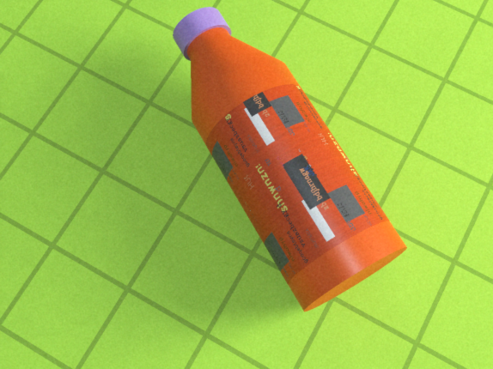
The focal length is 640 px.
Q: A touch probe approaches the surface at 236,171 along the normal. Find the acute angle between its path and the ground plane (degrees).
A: 33°.
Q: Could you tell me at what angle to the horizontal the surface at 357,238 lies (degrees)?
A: 11°.
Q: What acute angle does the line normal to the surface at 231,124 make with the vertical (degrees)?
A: 33°.
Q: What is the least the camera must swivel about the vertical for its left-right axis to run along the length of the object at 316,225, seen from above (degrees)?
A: 60°.
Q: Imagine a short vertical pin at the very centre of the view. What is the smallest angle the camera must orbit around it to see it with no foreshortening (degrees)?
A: 72°.
